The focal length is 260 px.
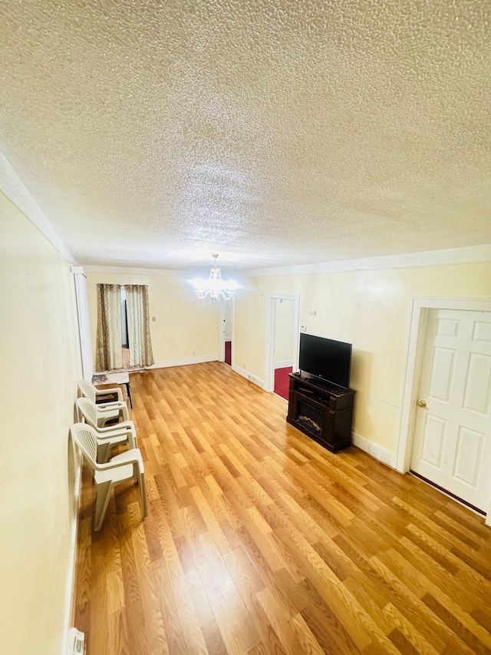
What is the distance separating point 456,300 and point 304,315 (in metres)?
2.15

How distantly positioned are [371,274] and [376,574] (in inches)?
113

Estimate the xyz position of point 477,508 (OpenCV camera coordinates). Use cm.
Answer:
(221, 173, 252)

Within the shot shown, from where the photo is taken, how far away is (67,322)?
2805mm

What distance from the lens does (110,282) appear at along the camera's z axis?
592 centimetres

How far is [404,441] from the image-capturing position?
2.98m

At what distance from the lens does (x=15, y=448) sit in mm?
930

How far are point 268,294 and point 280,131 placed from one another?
4479 millimetres

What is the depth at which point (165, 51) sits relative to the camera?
20.0 inches

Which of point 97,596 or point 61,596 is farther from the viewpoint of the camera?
point 97,596

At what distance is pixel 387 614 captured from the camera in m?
1.69

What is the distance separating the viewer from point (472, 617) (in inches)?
66.5

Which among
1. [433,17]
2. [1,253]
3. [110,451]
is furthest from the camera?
[110,451]

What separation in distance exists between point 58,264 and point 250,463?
9.57ft

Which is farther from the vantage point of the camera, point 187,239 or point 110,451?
point 110,451

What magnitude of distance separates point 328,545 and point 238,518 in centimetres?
77

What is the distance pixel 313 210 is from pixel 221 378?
4.98m

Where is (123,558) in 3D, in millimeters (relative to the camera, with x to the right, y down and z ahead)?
(-931, 1756, 2008)

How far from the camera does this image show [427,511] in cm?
251

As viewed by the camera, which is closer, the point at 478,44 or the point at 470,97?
the point at 478,44

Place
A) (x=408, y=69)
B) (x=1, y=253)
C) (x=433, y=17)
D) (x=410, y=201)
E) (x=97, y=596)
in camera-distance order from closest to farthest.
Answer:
(x=433, y=17) → (x=408, y=69) → (x=1, y=253) → (x=410, y=201) → (x=97, y=596)

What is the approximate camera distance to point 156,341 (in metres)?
6.55

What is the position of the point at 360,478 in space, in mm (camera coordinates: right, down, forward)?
(1269, 1664, 2922)
